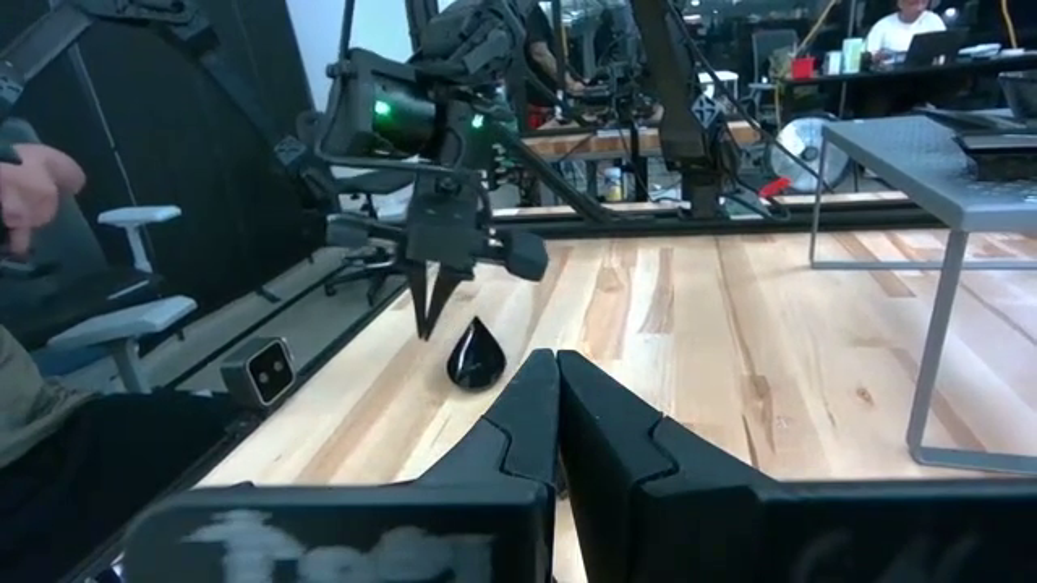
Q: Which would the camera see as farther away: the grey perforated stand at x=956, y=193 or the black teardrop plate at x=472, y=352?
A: The black teardrop plate is further.
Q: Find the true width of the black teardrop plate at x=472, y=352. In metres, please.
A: 0.046 m or so.
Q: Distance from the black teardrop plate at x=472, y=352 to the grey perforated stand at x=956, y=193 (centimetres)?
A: That's roughly 32.2 cm.
